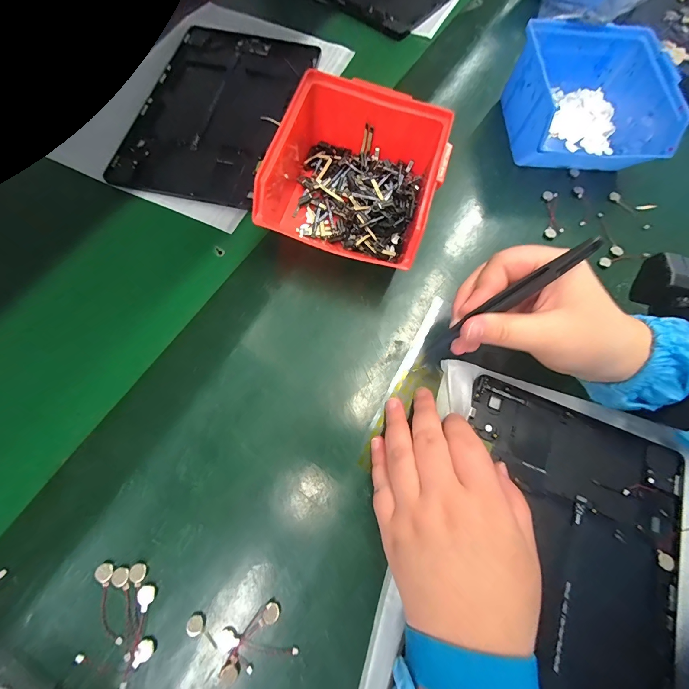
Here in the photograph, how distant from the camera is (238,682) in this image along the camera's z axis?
0.189 metres

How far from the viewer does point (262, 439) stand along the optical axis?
0.753 ft

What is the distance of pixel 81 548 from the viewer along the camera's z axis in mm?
207

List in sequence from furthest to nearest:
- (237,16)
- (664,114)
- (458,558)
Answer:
(237,16)
(664,114)
(458,558)

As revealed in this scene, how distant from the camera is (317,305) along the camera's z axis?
0.266 metres

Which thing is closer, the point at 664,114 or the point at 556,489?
the point at 556,489

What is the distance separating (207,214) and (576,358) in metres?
0.308

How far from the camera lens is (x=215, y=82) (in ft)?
1.164

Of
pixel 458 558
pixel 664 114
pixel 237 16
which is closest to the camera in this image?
pixel 458 558

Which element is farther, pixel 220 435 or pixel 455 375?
pixel 455 375

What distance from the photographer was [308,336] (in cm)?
25.8

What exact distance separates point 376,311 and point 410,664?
0.698 ft

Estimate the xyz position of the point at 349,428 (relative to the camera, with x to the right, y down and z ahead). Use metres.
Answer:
(0.004, 0.061, 0.241)

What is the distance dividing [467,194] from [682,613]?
0.344m

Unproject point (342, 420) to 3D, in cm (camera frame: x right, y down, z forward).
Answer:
(-0.1, 5.5, 24.3)

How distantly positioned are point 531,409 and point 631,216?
23.0 cm

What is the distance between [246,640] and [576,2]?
0.707m

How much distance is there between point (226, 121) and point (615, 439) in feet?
1.455

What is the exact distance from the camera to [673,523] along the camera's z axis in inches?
8.90

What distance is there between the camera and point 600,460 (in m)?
0.239

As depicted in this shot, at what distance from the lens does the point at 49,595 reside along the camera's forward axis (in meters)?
0.196

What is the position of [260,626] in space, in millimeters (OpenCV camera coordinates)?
(-50, 169, 200)

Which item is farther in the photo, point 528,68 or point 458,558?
point 528,68
